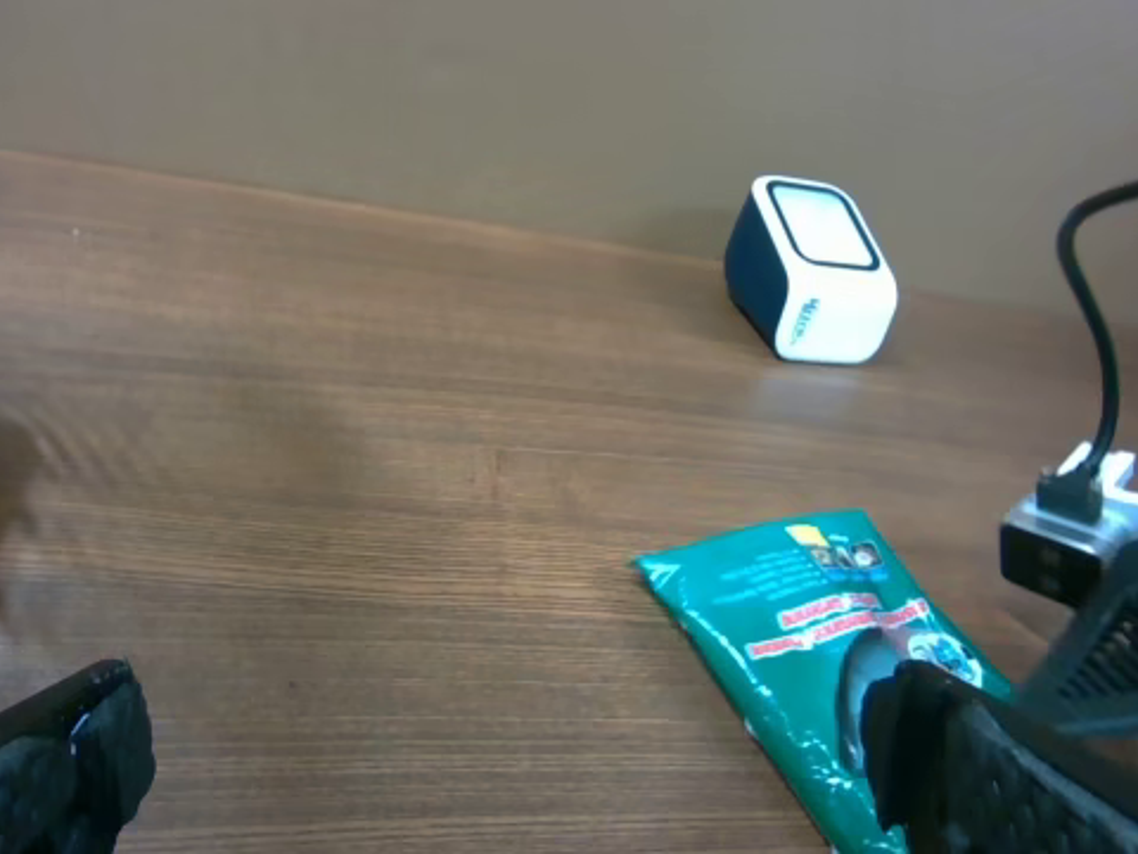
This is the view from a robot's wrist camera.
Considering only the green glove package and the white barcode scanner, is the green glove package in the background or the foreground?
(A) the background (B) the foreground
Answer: (B)
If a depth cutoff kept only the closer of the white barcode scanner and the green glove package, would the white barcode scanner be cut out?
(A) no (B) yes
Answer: (B)
